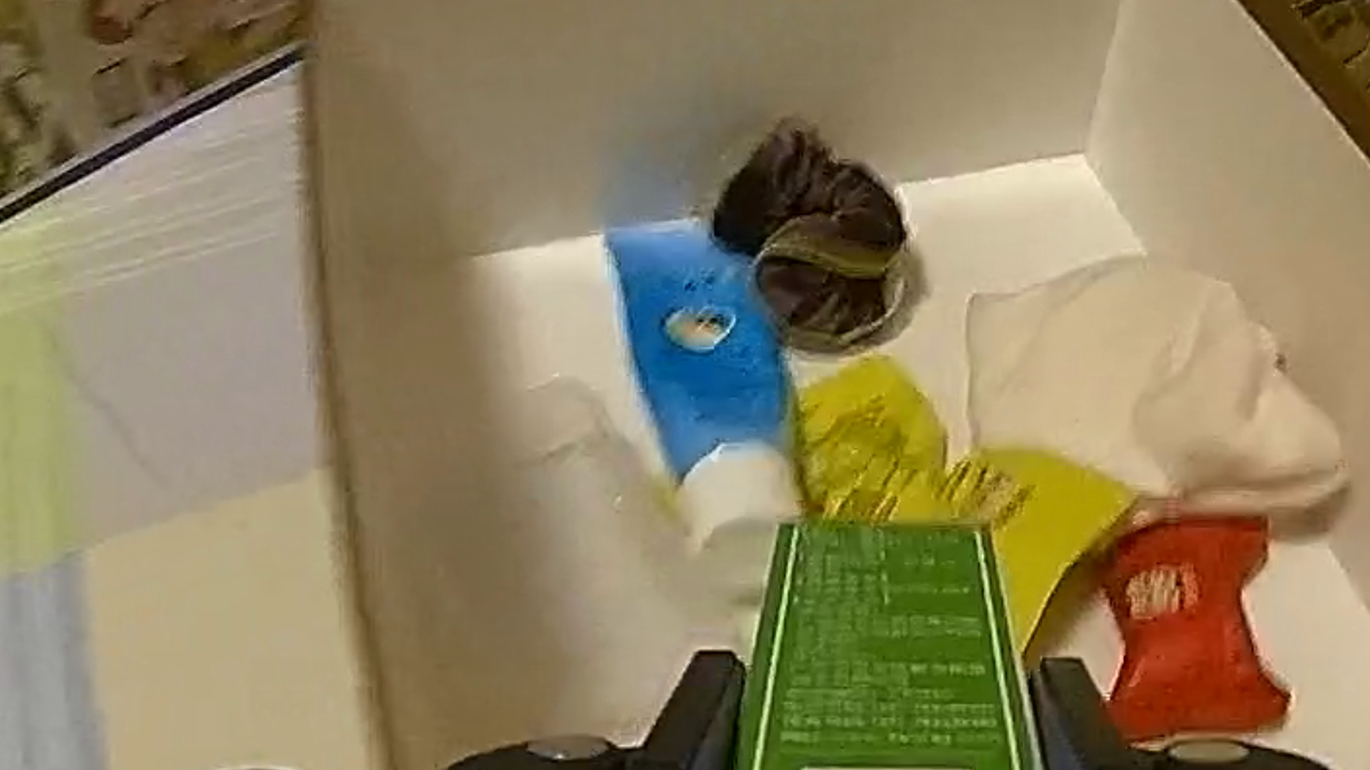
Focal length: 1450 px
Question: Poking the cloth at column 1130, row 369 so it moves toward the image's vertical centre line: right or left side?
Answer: right

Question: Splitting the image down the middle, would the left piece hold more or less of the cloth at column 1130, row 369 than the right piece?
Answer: less

